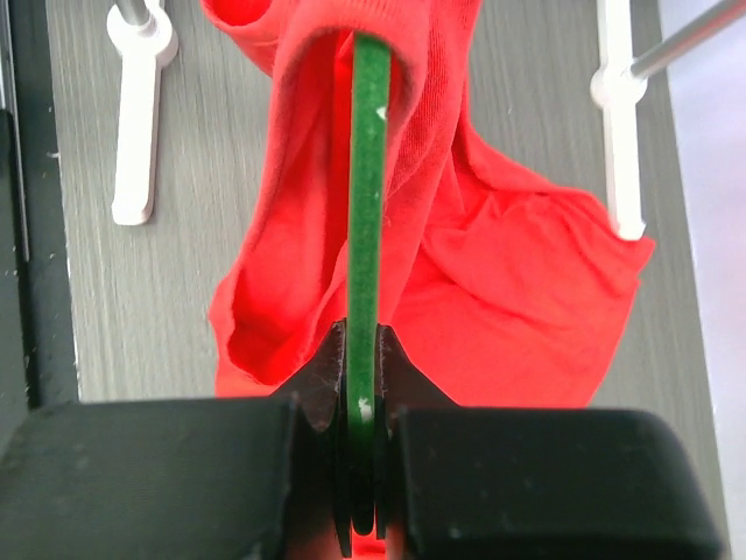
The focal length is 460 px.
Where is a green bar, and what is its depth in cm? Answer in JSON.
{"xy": [371, 67], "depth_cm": 6.8}
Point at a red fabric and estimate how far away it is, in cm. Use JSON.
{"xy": [508, 279], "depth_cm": 49.9}
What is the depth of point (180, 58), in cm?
45.8
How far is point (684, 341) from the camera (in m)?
0.558
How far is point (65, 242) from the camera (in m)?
0.433
